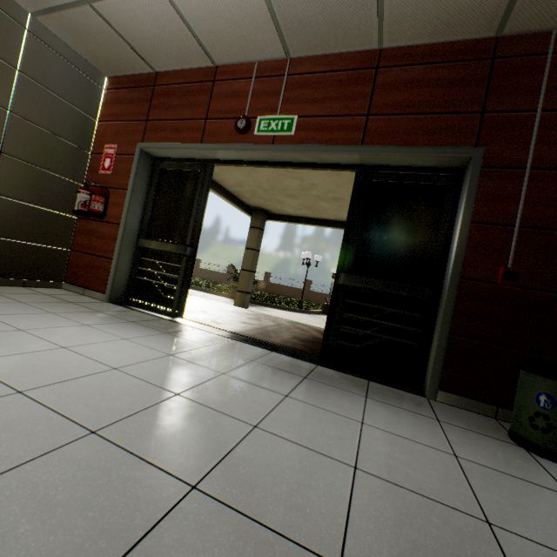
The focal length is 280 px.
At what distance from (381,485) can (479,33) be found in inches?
142

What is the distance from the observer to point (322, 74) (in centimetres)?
307

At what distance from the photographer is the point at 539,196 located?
2.31 meters

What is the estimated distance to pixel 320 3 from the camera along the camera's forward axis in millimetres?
2516

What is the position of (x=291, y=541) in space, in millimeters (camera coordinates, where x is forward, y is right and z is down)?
(821, 40, 776)

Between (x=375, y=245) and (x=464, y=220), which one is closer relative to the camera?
(x=464, y=220)

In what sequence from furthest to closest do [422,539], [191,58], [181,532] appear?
[191,58] > [422,539] > [181,532]

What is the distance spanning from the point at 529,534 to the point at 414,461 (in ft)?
1.43

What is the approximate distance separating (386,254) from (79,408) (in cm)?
277

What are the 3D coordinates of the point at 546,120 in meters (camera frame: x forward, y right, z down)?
(2.34, 2.25, -1.33)

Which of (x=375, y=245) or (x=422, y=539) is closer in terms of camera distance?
(x=422, y=539)

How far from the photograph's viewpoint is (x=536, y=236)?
7.54 feet

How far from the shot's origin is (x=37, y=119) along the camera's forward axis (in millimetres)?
3584

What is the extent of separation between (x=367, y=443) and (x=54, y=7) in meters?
5.26

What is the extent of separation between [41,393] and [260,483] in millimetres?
1121

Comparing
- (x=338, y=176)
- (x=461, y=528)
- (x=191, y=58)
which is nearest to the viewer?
(x=461, y=528)

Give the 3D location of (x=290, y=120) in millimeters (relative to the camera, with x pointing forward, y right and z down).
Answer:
(3145, 133, -1784)

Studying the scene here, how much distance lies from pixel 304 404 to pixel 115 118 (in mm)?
4727

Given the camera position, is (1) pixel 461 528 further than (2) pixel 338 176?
No

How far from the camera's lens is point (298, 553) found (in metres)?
0.79

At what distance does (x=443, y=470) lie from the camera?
4.47 ft

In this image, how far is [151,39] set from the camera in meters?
3.33

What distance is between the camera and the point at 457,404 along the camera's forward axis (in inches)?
93.4
